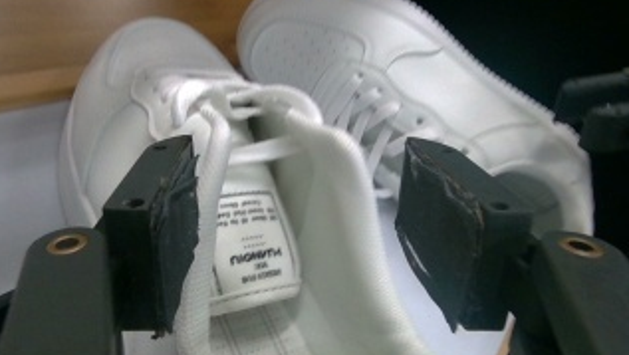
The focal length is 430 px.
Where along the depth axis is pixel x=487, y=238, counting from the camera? About 0.083 meters.
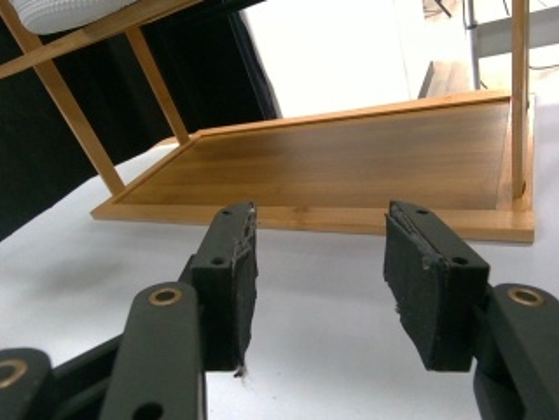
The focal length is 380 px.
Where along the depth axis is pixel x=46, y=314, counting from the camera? About 0.336 meters.
